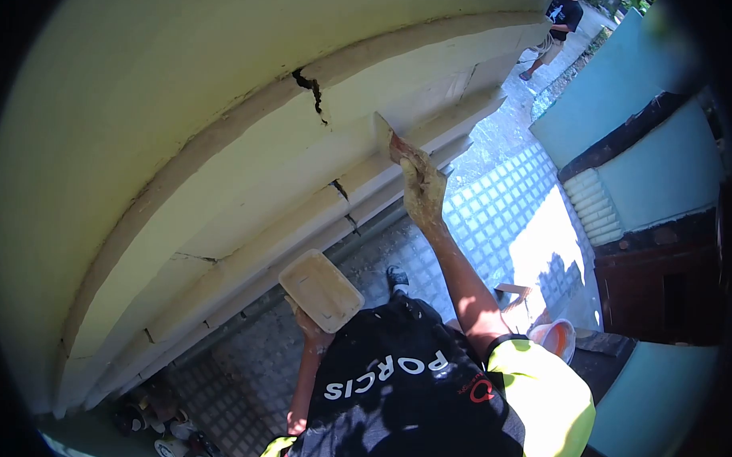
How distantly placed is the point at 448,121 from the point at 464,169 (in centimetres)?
127.6

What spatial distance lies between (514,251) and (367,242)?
3.505ft

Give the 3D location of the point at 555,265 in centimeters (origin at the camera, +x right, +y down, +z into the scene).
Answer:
(151.1, 28.8, 150.7)

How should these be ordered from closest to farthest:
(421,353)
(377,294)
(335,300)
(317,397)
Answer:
(317,397), (421,353), (335,300), (377,294)

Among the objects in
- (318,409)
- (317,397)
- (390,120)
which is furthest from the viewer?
(390,120)

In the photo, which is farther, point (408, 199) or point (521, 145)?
point (521, 145)

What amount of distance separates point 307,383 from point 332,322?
5.88 inches

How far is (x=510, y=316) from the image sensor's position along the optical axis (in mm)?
1012

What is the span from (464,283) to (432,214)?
0.139m

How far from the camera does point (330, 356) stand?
1.472 feet

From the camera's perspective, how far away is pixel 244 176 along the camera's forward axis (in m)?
0.226

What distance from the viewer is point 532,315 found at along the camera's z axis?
101.7cm

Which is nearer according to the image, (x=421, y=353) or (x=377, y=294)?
(x=421, y=353)

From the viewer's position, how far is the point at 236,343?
1.328 meters

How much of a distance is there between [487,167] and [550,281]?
102.6cm

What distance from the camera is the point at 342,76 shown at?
188 millimetres

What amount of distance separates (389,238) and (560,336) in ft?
3.930

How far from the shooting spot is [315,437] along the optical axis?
211mm

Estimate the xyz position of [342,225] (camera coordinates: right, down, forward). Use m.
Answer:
(-0.071, -0.008, 0.752)

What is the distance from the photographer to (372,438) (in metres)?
0.187

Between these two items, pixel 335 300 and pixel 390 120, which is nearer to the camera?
pixel 390 120

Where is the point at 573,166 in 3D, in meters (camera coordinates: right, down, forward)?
(1.681, -0.506, 1.405)

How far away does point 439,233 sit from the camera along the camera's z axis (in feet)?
1.267
